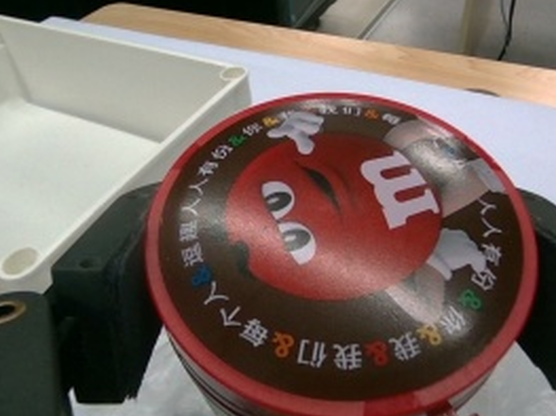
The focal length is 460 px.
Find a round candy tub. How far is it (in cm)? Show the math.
Pixel: (341, 241)
Opposite edges: (148, 266), (535, 274)
Apparent size = √((535 - 148)² + (274 - 266)²) = 387 px
Actual size ≈ 6.2 cm
Depth = focal length · actual size / apparent size = 460 · 6.2 / 387 = 7.4 cm
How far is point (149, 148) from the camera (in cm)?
38.3
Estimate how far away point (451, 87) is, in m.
0.41
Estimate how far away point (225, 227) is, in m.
0.08
